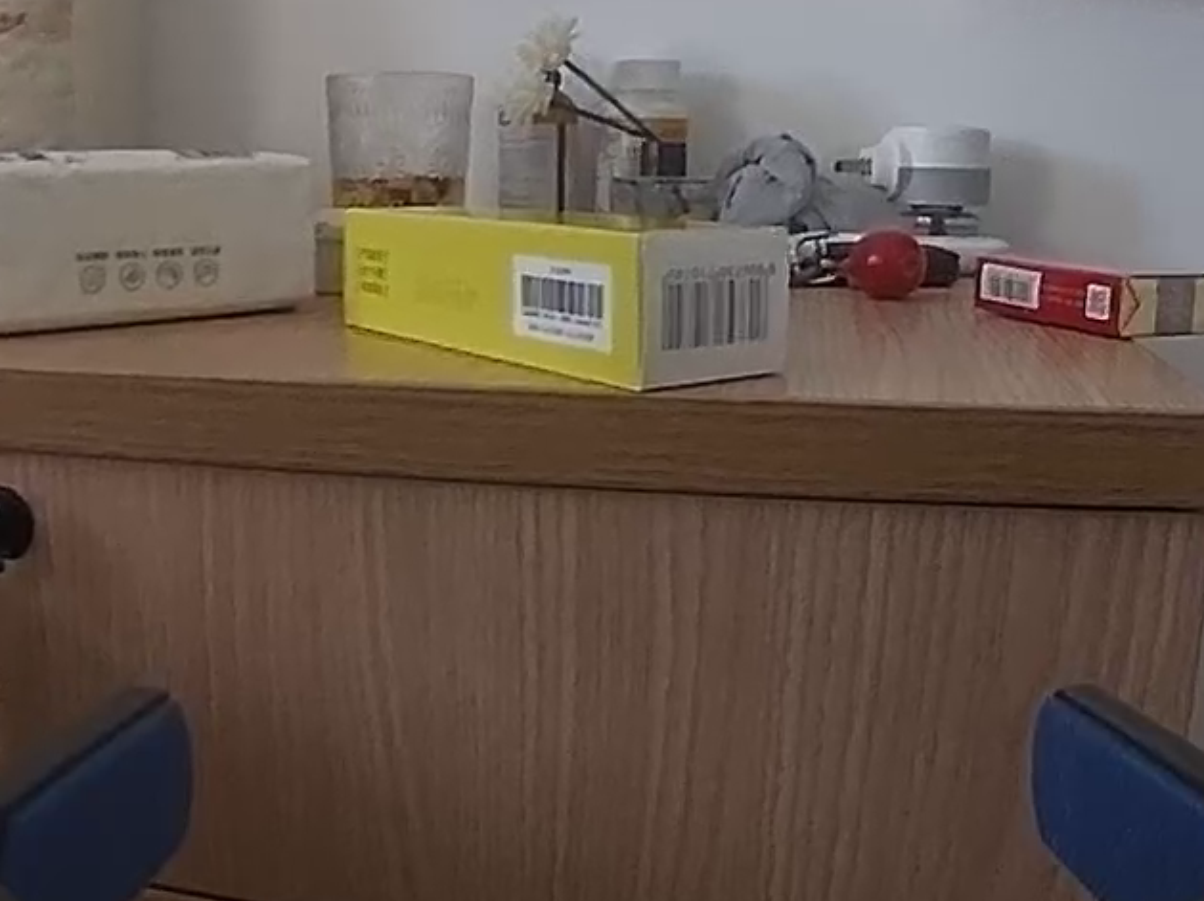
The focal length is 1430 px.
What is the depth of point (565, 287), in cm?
37.3
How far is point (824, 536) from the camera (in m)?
0.360
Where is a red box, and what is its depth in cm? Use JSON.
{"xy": [1030, 291], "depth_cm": 50.0}
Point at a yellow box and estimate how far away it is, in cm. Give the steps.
Pixel: (638, 308)
Edges: (562, 374), (569, 219)
Size in pixels = √((569 - 562)² + (374 - 219)²) = 155 px
Physical size ≈ 4.1 cm
Depth = focal length × physical size / size in pixels = 1430 × 4.1 / 155 = 37.8 cm
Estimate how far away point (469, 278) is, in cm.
41.1
